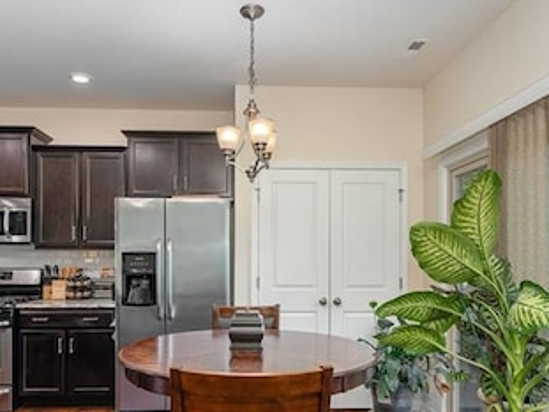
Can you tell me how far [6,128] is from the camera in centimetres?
433

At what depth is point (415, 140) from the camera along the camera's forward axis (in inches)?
171

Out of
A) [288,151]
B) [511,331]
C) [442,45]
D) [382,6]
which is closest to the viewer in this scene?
[511,331]

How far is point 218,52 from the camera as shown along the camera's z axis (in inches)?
139

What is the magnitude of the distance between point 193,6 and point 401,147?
2.23 metres

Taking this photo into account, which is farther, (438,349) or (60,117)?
(60,117)

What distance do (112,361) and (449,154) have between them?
3268 mm

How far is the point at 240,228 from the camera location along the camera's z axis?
417cm

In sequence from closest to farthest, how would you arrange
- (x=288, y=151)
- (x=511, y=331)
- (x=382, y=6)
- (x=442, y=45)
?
(x=511, y=331), (x=382, y=6), (x=442, y=45), (x=288, y=151)

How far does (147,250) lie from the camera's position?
403 centimetres

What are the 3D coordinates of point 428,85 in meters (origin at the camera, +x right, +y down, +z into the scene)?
(1.28, -0.99, 4.25)

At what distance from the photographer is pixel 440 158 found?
3991mm

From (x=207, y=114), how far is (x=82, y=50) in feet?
5.54

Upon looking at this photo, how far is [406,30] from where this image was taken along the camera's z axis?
329 centimetres

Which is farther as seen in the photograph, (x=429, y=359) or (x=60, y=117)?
(x=60, y=117)

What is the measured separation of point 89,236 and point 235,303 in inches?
61.2

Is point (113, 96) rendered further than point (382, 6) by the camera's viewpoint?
Yes

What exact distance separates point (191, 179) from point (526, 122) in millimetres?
2686

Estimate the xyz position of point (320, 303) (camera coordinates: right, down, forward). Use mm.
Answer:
(380, 840, 4092)

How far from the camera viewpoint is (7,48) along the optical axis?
3414 mm

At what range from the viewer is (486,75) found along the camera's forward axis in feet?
10.7

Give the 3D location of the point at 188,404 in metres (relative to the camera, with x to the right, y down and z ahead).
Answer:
(-0.25, 0.56, 1.30)

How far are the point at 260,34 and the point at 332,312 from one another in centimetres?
226
